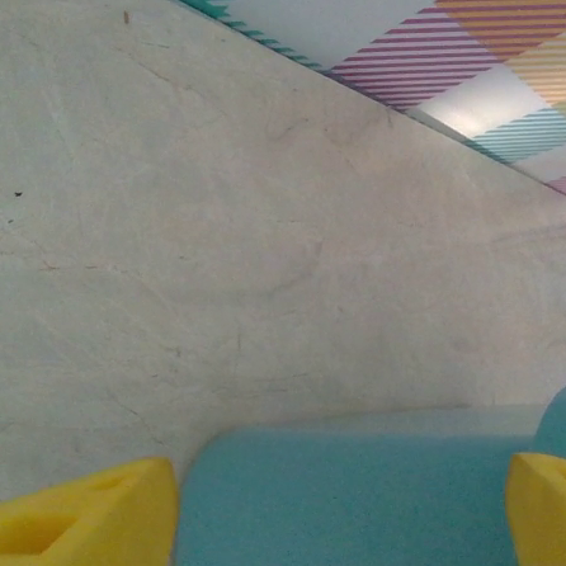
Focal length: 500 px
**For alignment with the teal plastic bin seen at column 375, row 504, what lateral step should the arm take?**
1.1 centimetres right

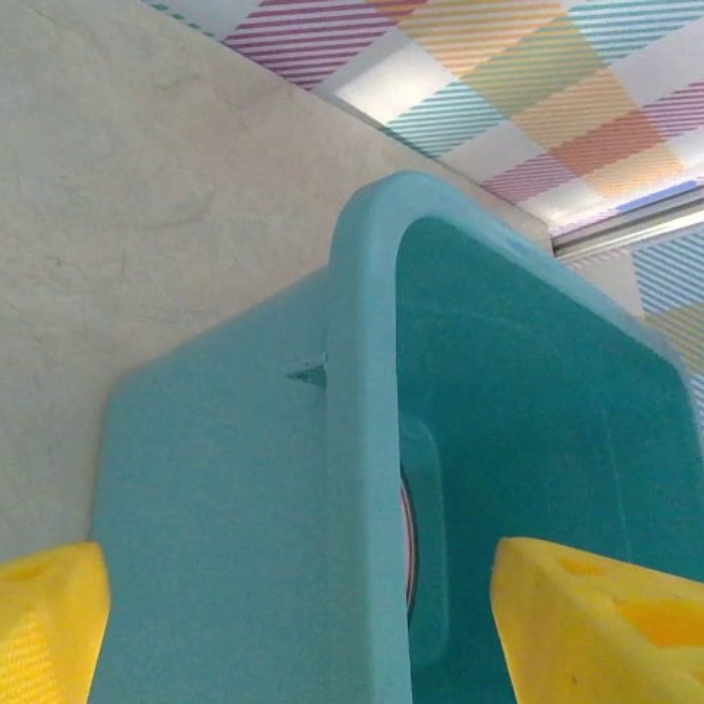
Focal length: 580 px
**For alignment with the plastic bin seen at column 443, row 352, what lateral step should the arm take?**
8.2 centimetres right

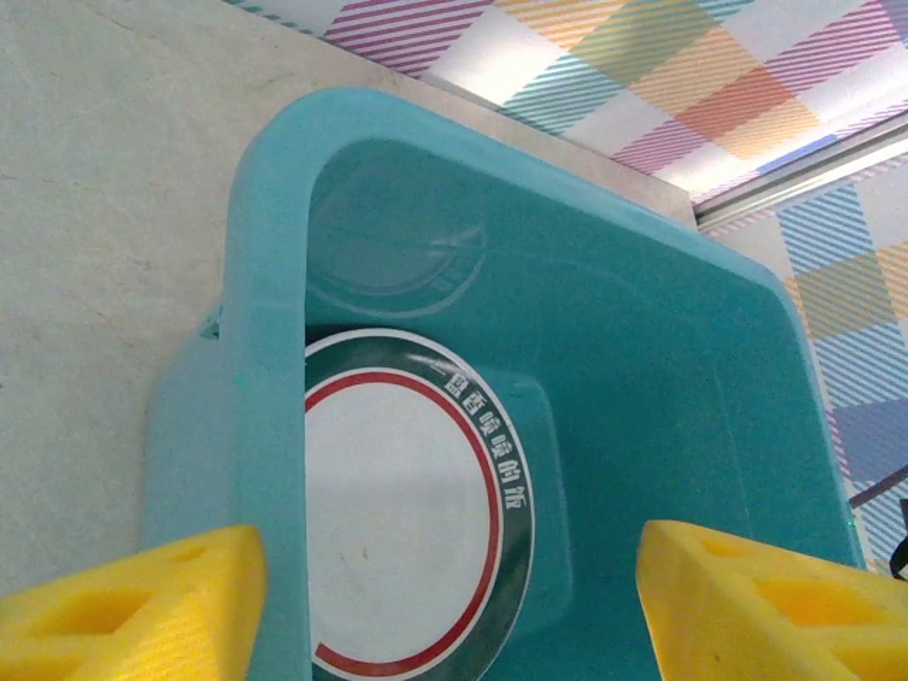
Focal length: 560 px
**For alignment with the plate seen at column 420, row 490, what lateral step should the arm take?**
1.4 centimetres left

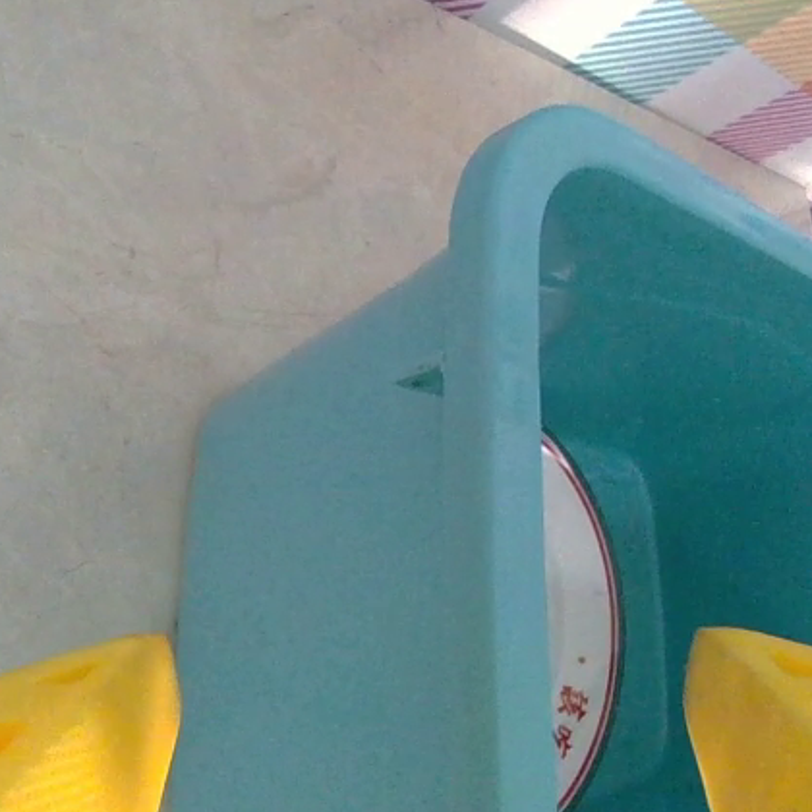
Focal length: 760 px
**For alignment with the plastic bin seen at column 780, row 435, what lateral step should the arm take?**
18.1 centimetres right

